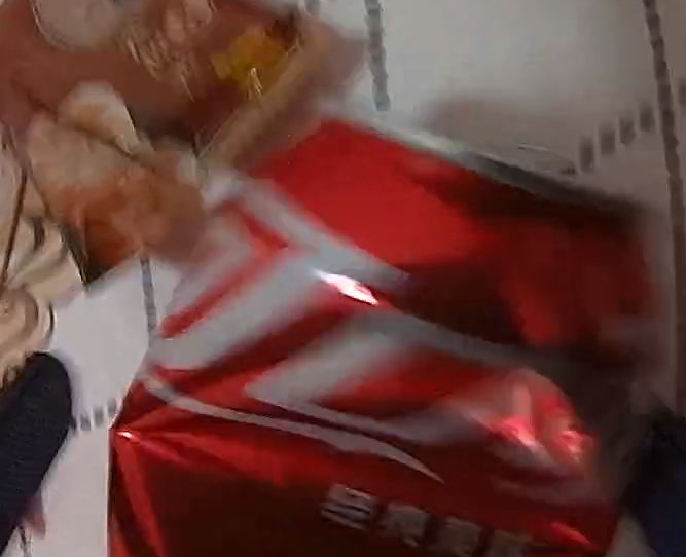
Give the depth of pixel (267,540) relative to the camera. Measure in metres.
0.086 metres
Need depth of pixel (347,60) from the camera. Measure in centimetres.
12.2 centimetres
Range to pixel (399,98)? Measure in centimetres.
12.1 centimetres
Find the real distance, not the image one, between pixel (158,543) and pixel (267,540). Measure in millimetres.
17 millimetres
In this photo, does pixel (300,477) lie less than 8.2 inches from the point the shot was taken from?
Yes
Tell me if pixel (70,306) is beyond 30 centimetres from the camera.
No
